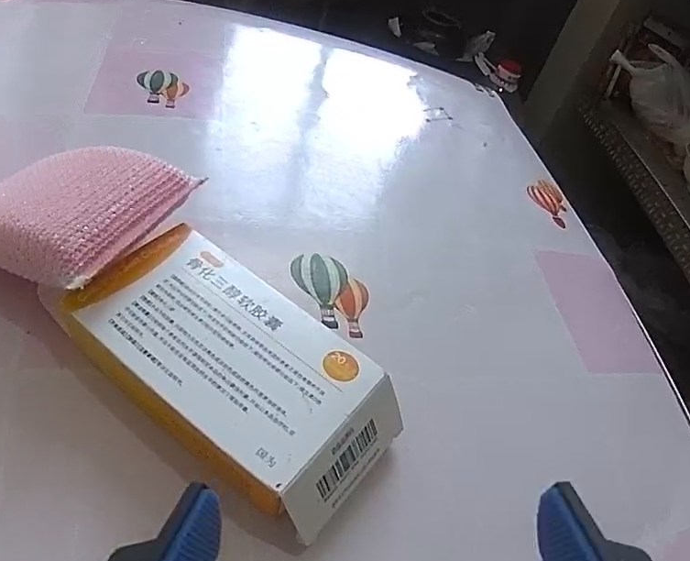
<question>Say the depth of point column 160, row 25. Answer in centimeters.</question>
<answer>44.5 cm</answer>
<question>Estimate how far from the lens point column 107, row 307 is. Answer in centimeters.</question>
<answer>20.0 cm</answer>
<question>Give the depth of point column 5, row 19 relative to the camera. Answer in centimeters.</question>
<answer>39.8 cm</answer>
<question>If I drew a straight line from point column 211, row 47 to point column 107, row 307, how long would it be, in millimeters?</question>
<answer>311 mm</answer>
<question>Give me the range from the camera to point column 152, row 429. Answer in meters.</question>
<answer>0.203 m</answer>
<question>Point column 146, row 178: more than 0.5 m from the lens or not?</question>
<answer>no</answer>
